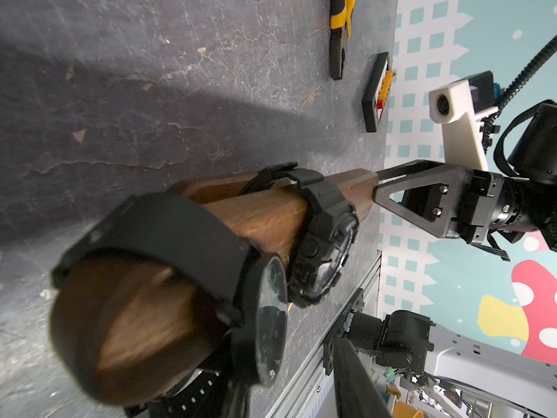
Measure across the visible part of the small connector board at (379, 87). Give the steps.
Physical size ≈ 14.1 cm
Edge pixels: (366, 128), (389, 60)
Size in pixels = √((389 − 366)² + (128 − 60)²) = 72 px
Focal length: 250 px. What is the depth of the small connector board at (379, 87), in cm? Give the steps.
Distance from the camera = focal length × physical size ÷ size in pixels = 250 × 14.1 ÷ 72 = 49.0 cm
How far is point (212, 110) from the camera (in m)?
0.172
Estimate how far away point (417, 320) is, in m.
0.444
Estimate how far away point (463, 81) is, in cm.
23.2
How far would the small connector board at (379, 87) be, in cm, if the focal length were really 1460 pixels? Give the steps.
Distance from the camera = focal length × physical size ÷ size in pixels = 1460 × 14.1 ÷ 72 = 285.9 cm
